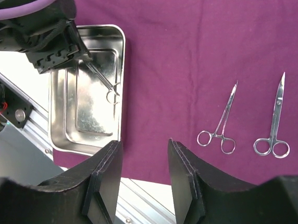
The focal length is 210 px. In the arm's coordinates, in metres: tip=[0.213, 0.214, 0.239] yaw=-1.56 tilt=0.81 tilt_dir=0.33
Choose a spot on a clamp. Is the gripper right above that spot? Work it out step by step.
Clamp: at (217, 128)
Where the gripper would land: (183, 113)
Gap right in the picture ≈ 0.059 m
Gap up in the picture ≈ -0.023 m
Picture right, in the arm's axes = (cos(yaw), sin(yaw)) = (cos(-1.56), sin(-1.56)) = (0.011, -1.000)
Picture up, in the arm's axes = (-sin(yaw), cos(yaw)) = (1.000, 0.011)
Move = gap right × picture right + gap up × picture up = 0.059 × (0.011, -1.000) + (-0.023) × (1.000, 0.011) = (-0.022, -0.059) m
Target = tip + move = (0.213, 0.214) + (-0.022, -0.059) = (0.191, 0.155) m
Length of the move = √((-0.022)² + (-0.059)²) = 0.063 m
Lined up (within 0.02 m)? 0.063 ≥ 0.02, so no
